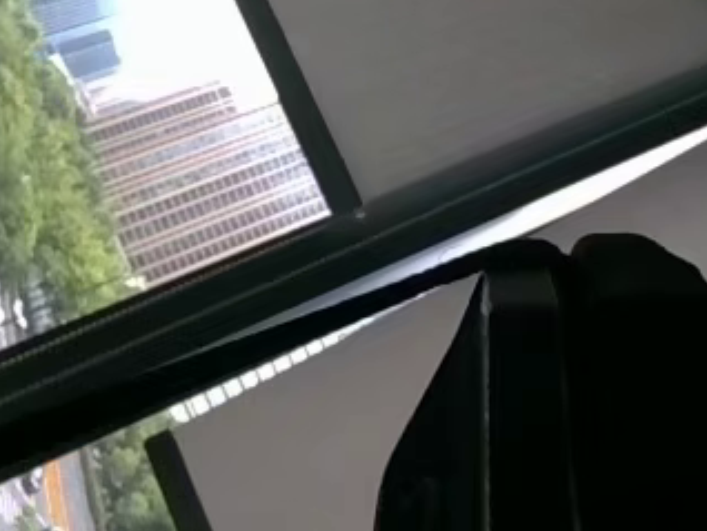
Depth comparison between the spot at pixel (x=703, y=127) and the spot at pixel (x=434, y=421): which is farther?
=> For the spot at pixel (x=703, y=127) versus the spot at pixel (x=434, y=421), the deeper object is the spot at pixel (x=703, y=127).
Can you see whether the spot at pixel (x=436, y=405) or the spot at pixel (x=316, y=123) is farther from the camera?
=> For the spot at pixel (x=436, y=405) versus the spot at pixel (x=316, y=123), the deeper object is the spot at pixel (x=316, y=123).
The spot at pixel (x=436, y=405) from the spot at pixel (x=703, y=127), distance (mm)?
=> Straight-line distance, the spot at pixel (x=436, y=405) to the spot at pixel (x=703, y=127): 701 mm.
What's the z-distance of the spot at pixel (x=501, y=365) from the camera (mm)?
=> The spot at pixel (x=501, y=365) is at a depth of 73 mm.
